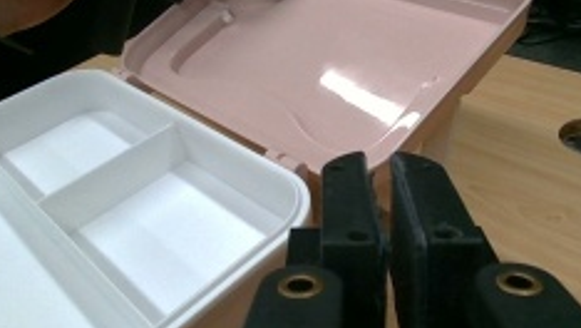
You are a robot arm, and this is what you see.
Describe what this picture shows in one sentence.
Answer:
A black gripper is in front of an open box with white compartments and a pink lid, on a light wooden surface.
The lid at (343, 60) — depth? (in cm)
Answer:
about 32.4 cm
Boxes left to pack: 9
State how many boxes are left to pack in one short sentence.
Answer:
There are 9 boxes left to pack.
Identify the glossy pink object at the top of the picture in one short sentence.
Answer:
It is the raised lid of a box.
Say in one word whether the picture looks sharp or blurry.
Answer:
Blurry
